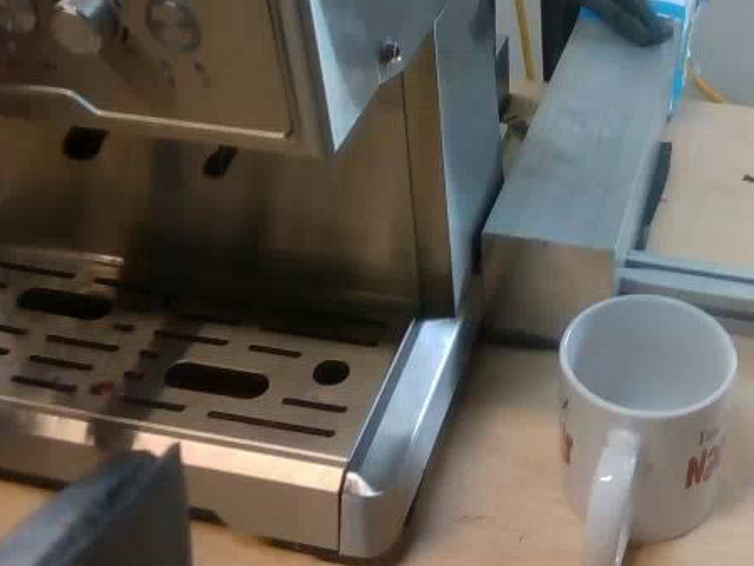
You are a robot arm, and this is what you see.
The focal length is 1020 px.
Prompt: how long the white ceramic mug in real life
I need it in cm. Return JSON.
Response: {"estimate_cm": 12.1}

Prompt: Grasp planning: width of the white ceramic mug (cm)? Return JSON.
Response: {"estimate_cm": 7.6}

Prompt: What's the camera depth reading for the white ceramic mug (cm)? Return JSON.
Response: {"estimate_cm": 52.8}

